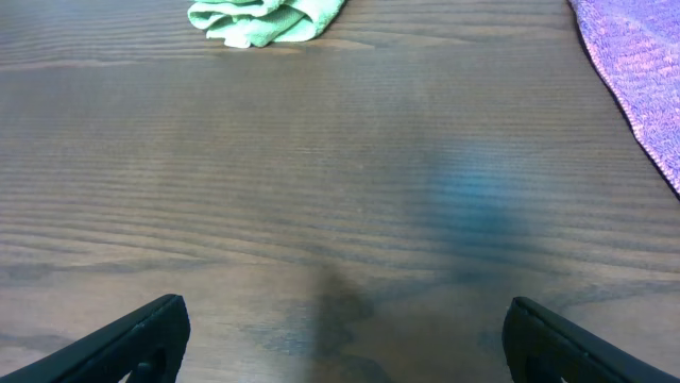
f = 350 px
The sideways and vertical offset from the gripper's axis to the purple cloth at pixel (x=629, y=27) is 208mm to the right and 71mm up.
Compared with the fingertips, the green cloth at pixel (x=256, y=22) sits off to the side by 71mm to the left.
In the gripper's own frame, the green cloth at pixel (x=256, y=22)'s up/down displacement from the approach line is 73mm up.
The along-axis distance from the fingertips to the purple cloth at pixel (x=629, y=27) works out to 204mm.
